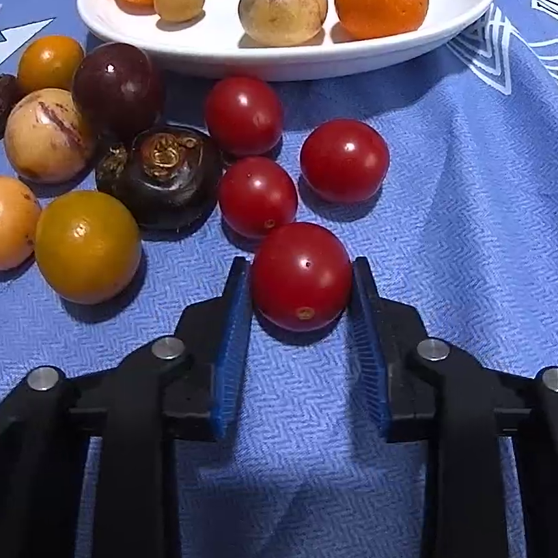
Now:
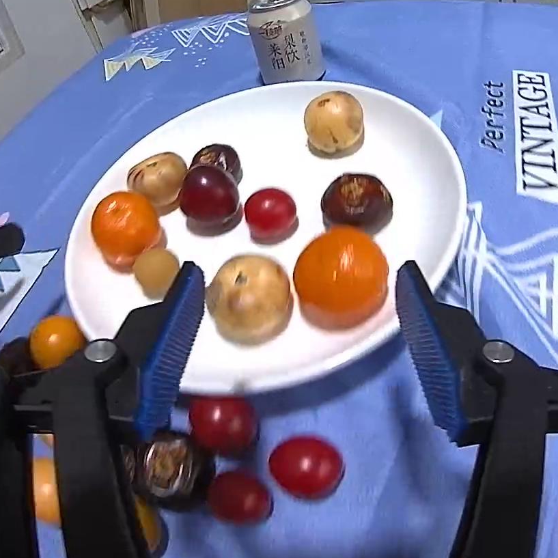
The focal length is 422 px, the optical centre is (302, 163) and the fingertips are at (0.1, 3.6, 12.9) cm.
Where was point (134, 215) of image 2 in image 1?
out of view
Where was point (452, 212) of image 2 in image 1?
out of view
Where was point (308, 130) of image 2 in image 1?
out of view
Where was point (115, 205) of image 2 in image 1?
out of view
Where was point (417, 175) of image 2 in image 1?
out of view
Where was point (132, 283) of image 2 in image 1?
[145, 22]
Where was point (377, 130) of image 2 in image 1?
out of view
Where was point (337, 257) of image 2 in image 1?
out of view
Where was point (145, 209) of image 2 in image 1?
out of view
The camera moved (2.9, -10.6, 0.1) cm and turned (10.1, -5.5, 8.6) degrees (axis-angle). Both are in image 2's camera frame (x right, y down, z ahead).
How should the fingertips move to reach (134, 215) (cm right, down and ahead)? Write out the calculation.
Same point in image 1: out of view, so can't triangulate
Depth ≈ 24.7 cm
Right of the camera ≈ -10.5 cm
Down from the camera ≈ 3.2 cm
From the fingertips = (right, down, depth) - fingertips = (-10.5, 3.2, 24.7) - (0.1, 3.6, 12.9) = (-10.6, -0.4, 11.8) cm
Would closing now pinch that exact spot? no
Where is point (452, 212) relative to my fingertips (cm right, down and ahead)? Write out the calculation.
Same point in image 1: out of view, so can't triangulate
Depth ≈ 21.5 cm
Right of the camera ≈ 8.0 cm
Down from the camera ≈ 2.6 cm
From the fingertips = (right, down, depth) - fingertips = (8.0, 2.6, 21.5) - (0.1, 3.6, 12.9) = (7.9, -1.0, 8.6) cm
Would closing now pinch that exact spot? no
